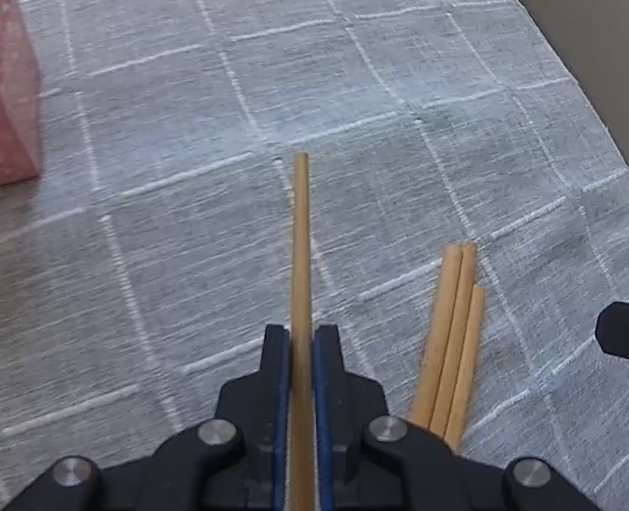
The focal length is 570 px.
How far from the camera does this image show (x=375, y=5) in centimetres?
23.4

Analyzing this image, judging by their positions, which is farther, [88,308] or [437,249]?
[437,249]

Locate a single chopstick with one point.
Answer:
(301,238)

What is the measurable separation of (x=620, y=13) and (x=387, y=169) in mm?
581

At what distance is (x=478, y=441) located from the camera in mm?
169

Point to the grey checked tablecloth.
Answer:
(246, 64)

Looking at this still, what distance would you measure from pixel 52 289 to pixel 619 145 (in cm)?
71.9

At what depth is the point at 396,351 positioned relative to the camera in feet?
0.566

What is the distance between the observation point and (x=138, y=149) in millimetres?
175

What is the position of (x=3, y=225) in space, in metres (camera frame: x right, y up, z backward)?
(-0.117, 0.009, -0.149)

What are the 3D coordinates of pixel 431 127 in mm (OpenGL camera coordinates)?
(55, 59, -209)

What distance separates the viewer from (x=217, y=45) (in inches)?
7.91

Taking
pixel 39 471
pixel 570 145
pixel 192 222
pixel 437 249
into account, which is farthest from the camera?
pixel 570 145

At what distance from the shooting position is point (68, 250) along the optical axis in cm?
15.4

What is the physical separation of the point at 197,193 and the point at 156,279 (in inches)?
1.44

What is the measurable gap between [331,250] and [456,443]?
0.089m

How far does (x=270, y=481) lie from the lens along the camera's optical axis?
6.6cm

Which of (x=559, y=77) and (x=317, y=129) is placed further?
(x=559, y=77)

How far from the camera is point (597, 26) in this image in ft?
1.766
